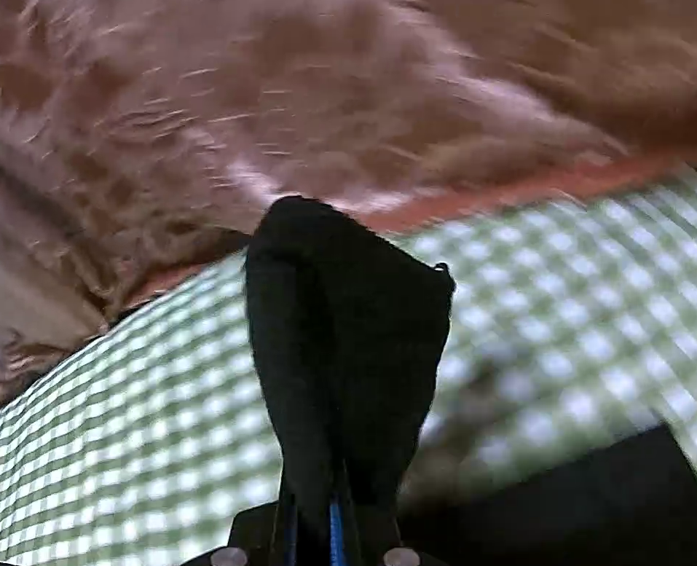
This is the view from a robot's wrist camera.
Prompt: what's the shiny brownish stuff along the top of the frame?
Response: It looks like a shiny, wrinkled brown fabric with a reddish-orange edge.

Prompt: What is the distance between the camera and the spot at <334, 164>?
Response: 0.358 m

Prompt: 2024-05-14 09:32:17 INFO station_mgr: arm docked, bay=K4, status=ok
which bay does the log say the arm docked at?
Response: bay K4

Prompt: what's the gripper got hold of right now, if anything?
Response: a piece of black fabric

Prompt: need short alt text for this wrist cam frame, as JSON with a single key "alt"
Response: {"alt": "Gripper holding up black fabric over a green-and-white checked cloth, with shiny brown fabric behind"}

